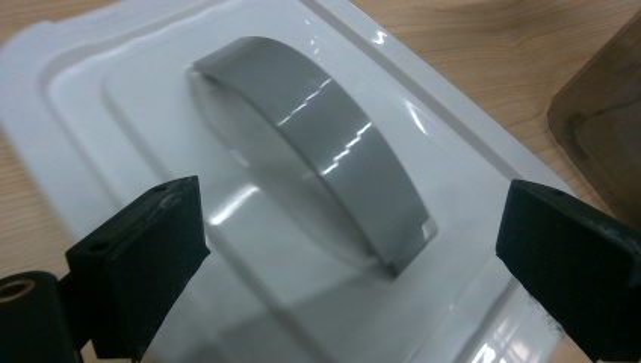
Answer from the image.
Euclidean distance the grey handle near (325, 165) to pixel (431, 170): 3.1 inches
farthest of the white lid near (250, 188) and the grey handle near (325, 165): the white lid
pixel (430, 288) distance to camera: 5.2 inches
